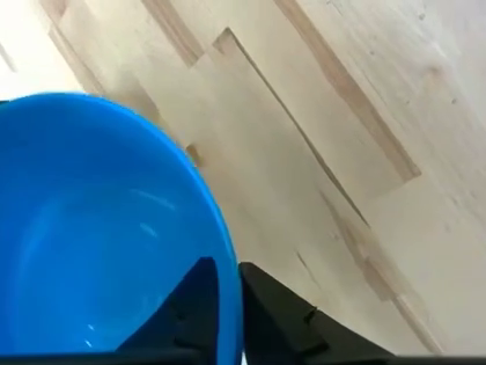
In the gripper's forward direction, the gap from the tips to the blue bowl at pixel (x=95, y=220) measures 4 cm.
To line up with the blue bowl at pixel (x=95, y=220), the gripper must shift left.
